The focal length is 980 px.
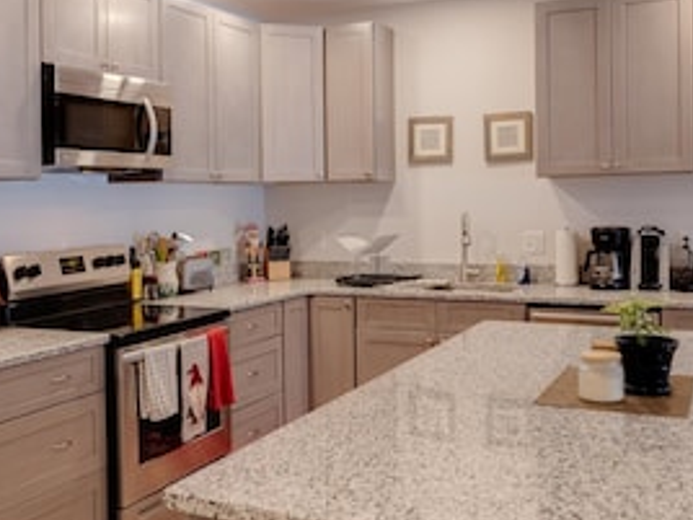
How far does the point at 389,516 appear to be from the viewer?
1.35m

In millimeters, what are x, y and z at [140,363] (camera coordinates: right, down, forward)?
(-763, 384, 3560)

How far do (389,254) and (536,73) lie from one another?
4.33 ft

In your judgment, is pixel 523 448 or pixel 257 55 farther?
pixel 257 55

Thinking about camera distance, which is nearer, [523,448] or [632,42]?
[523,448]

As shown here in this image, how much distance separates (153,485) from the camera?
368cm

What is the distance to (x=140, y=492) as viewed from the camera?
11.8ft

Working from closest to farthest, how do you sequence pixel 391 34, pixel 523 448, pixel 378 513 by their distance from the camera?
1. pixel 378 513
2. pixel 523 448
3. pixel 391 34

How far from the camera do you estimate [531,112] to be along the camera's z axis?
5.42 meters

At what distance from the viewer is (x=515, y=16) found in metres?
5.50

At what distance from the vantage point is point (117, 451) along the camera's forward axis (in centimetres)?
347

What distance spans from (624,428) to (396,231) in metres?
3.88

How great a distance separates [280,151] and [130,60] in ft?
4.38

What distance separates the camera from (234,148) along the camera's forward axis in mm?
5109

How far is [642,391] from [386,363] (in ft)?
9.33

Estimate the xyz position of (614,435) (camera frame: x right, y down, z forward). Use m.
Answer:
(0.51, 0.34, 1.86)

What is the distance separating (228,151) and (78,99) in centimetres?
132

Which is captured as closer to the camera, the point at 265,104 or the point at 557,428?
the point at 557,428

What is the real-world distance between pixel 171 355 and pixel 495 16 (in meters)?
2.87

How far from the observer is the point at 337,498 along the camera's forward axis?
1.44 m

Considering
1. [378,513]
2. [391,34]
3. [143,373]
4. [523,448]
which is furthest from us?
[391,34]

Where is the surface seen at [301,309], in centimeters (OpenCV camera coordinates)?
(-24, 26, 511)

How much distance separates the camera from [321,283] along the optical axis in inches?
220
